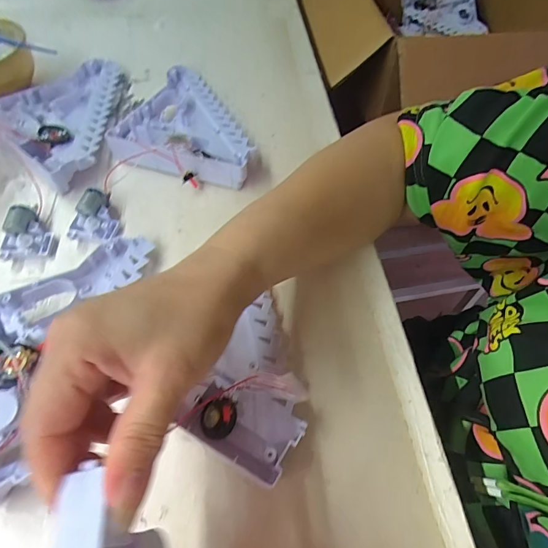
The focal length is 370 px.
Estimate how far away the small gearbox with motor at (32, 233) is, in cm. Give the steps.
Edge pixels: (2, 241), (58, 241)
Physical size ~ 4.8 cm
Apparent size = 58 - 2 = 56 px
Depth = focal length * physical size / apparent size = 370 * 4.8 / 56 = 31.7 cm
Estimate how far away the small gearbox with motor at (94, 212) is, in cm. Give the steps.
Edge pixels: (68, 229), (122, 229)
Physical size ~ 4.7 cm
Apparent size = 122 - 68 = 54 px
Depth = focal length * physical size / apparent size = 370 * 4.7 / 54 = 32.2 cm
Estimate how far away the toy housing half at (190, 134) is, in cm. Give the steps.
Edge pixels: (149, 99), (241, 188)
Physical size ~ 13.2 cm
Apparent size = sqrt((241 - 149)**2 + (188 - 99)**2) = 128 px
Depth = focal length * physical size / apparent size = 370 * 13.2 / 128 = 38.2 cm
